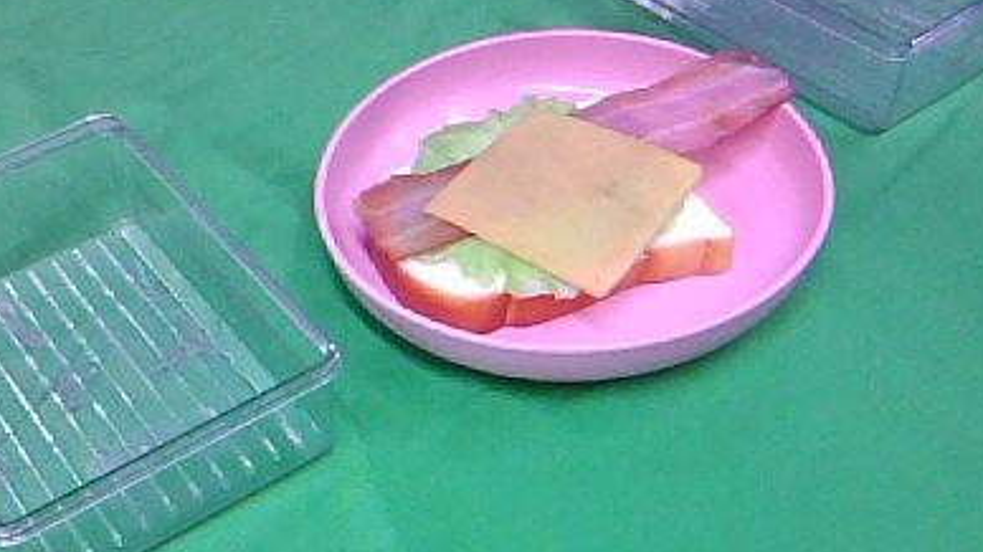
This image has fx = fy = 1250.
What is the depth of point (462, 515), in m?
0.448
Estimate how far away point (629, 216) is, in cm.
50.6
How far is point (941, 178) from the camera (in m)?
0.548
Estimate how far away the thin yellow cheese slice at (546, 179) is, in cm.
53.5
